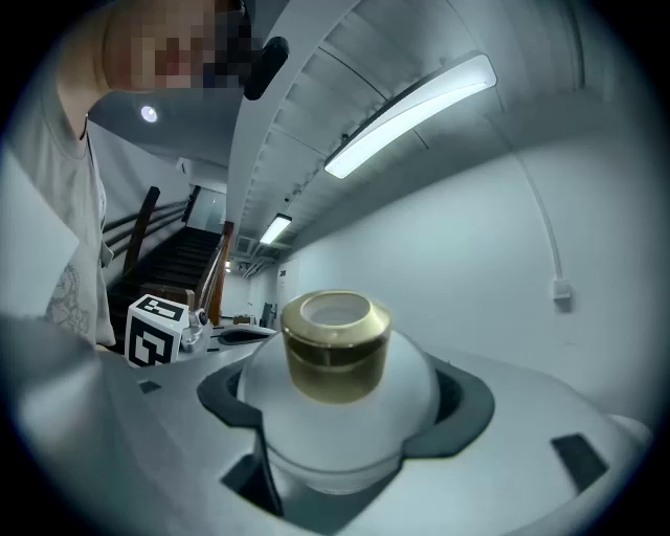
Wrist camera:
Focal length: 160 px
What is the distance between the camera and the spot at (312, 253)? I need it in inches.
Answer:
Maybe 95 in.
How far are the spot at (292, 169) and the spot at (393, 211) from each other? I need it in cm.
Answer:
Roughly 111 cm in a straight line.
